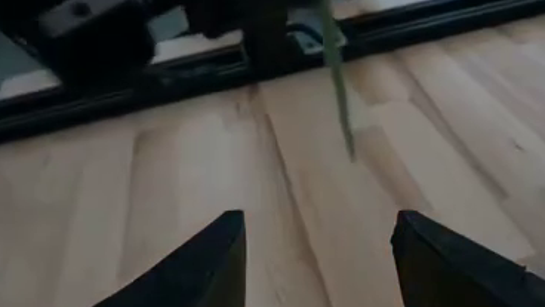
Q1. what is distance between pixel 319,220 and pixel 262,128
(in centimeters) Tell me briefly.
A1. Just about 13.7 centimetres.

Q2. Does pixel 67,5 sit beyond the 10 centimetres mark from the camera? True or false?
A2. true

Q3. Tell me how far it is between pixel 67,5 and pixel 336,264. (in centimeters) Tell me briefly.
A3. approx 22.4 centimetres

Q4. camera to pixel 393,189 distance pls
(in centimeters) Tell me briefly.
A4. Pixel 393,189 sits about 36.7 centimetres away.

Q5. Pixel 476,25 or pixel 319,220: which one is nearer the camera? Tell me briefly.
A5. Pixel 319,220 is closer.

